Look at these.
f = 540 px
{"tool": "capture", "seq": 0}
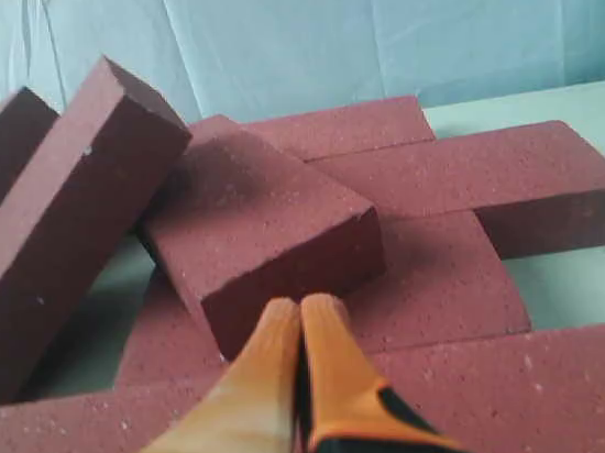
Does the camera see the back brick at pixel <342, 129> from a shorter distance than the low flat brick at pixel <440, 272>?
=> no
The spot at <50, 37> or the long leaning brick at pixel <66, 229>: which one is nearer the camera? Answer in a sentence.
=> Of the two, the spot at <50, 37> and the long leaning brick at pixel <66, 229>, the one nearest the camera is the long leaning brick at pixel <66, 229>.
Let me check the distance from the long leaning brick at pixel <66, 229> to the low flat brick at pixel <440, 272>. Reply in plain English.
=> Straight-line distance, the long leaning brick at pixel <66, 229> to the low flat brick at pixel <440, 272>: 23.0 cm.
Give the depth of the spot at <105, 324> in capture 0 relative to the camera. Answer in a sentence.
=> The spot at <105, 324> in capture 0 appears at a camera distance of 43.1 cm.
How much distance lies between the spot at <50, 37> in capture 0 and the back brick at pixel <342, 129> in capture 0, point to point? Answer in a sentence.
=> The distance of the spot at <50, 37> in capture 0 from the back brick at pixel <342, 129> in capture 0 is about 39.9 cm.
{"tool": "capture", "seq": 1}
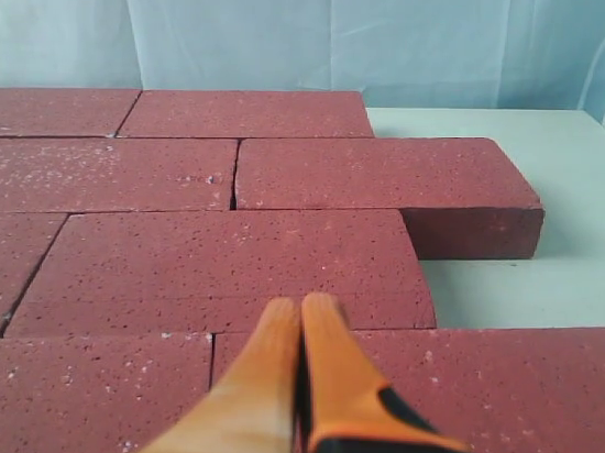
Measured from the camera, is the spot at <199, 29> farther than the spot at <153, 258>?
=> yes
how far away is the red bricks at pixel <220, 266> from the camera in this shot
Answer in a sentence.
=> The red bricks at pixel <220, 266> are at a depth of 34.4 cm.
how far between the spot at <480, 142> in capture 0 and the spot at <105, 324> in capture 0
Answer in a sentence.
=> The distance from the spot at <480, 142> in capture 0 to the spot at <105, 324> in capture 0 is 34.2 cm.
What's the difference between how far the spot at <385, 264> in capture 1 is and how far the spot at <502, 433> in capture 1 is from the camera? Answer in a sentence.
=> The depth offset of the spot at <385, 264> in capture 1 relative to the spot at <502, 433> in capture 1 is 9.3 cm.
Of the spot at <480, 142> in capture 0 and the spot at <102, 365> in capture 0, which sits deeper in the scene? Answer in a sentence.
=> Seen from the camera, of the spot at <480, 142> in capture 0 and the spot at <102, 365> in capture 0 the further one is the spot at <480, 142> in capture 0.
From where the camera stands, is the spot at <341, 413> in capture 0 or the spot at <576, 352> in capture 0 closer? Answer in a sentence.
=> Comparing the spot at <341, 413> in capture 0 and the spot at <576, 352> in capture 0, the smaller distance from the camera belongs to the spot at <341, 413> in capture 0.
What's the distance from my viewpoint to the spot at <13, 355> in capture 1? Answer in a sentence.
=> From where the picture was taken, the spot at <13, 355> in capture 1 is about 28.3 cm away.
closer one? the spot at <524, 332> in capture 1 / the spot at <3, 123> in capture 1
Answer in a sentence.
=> Checking the spot at <524, 332> in capture 1 against the spot at <3, 123> in capture 1, the one with less depth is the spot at <524, 332> in capture 1.
